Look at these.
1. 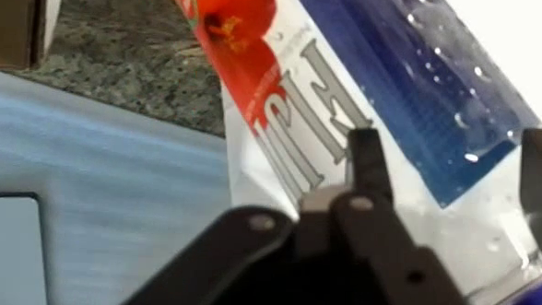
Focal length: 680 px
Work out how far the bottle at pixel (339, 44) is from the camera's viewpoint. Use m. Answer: 0.177
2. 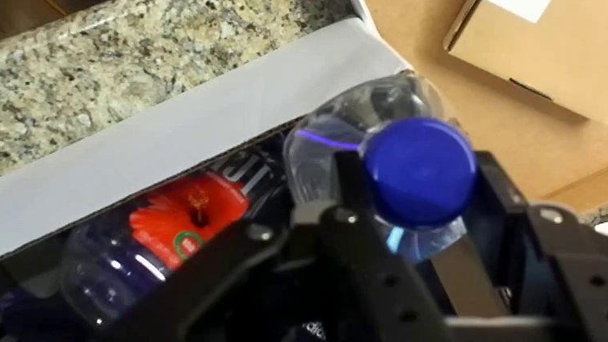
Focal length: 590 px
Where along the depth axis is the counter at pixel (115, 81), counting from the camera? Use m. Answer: 0.511
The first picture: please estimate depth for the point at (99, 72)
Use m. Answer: 0.497
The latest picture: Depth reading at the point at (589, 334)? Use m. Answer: 0.086
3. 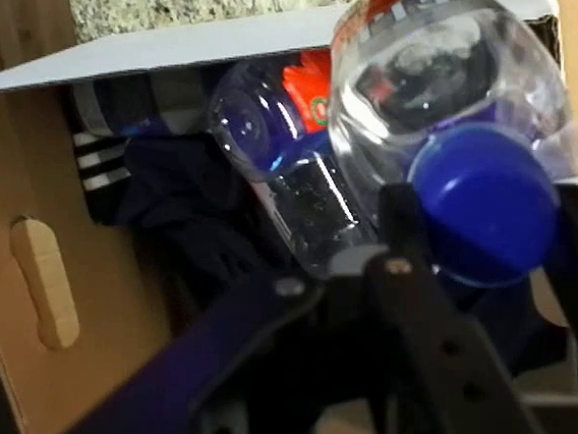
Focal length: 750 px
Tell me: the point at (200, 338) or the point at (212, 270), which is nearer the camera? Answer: point at (200, 338)
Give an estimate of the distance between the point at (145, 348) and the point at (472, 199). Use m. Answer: 0.617
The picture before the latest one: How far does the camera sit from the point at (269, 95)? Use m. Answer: 0.336
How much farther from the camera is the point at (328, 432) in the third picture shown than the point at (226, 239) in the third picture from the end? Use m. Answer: 0.478
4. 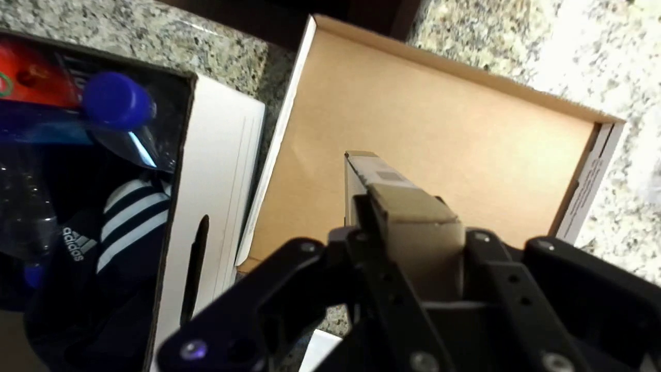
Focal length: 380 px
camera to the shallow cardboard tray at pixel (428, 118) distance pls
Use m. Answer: 0.487
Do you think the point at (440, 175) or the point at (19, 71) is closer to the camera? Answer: point at (19, 71)
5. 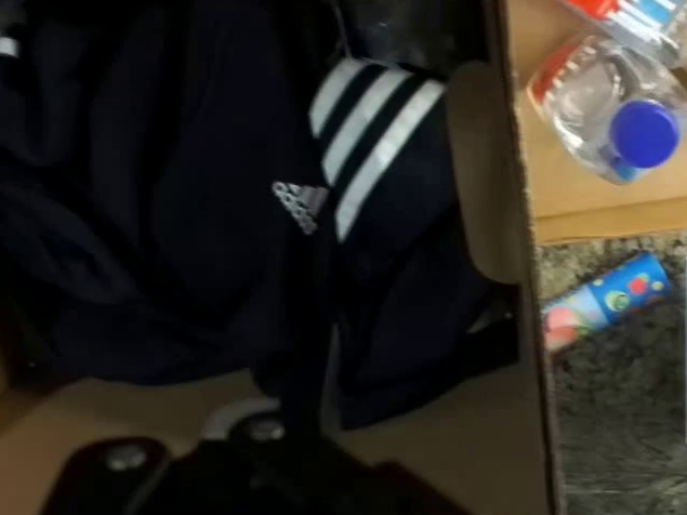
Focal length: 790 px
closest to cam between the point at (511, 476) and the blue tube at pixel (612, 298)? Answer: point at (511, 476)
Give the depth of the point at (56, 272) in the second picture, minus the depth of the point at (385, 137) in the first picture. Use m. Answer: 0.206
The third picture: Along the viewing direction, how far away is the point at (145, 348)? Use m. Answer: 0.726
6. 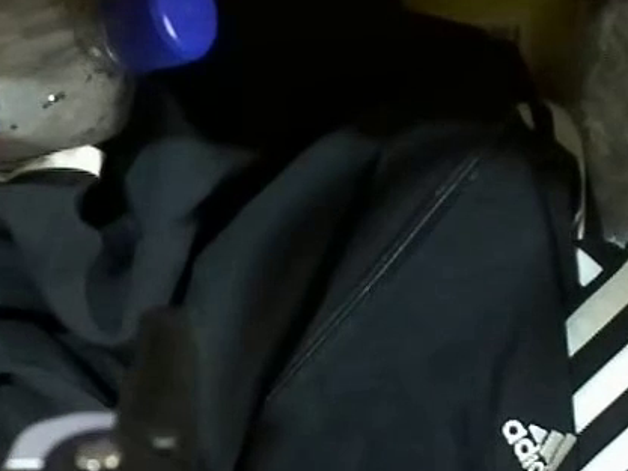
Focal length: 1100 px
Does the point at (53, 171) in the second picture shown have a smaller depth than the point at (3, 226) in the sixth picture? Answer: no
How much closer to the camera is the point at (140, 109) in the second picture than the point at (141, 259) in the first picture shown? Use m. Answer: 0.138
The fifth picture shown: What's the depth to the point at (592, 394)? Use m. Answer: 0.614
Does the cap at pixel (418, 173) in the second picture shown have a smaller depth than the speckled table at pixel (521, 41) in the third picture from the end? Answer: yes
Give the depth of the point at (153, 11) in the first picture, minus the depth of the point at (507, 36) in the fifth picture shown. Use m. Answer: 0.251
